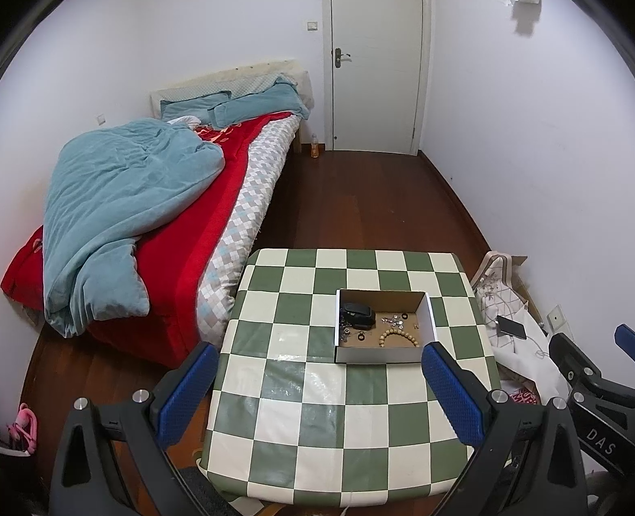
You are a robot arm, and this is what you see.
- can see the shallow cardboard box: true
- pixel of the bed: (162, 222)
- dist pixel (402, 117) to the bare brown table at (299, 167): no bare brown table visible
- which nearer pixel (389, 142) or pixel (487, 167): pixel (487, 167)
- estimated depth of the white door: 1674 mm
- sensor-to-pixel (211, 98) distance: 1719 mm
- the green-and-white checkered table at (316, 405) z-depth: 366 mm
